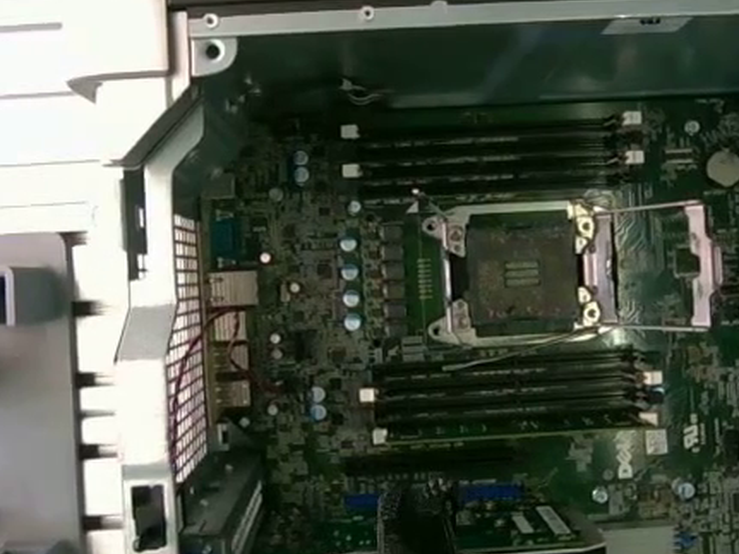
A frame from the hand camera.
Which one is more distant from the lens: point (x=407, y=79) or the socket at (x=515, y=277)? the socket at (x=515, y=277)
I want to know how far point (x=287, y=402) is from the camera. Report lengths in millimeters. 361 millimeters
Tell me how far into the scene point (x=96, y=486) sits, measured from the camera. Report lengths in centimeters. 38.0 centimeters
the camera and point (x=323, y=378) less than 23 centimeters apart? nope
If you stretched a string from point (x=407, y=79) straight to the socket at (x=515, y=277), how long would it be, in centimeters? 12.1 centimeters
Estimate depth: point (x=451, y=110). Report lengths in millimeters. 362 millimeters
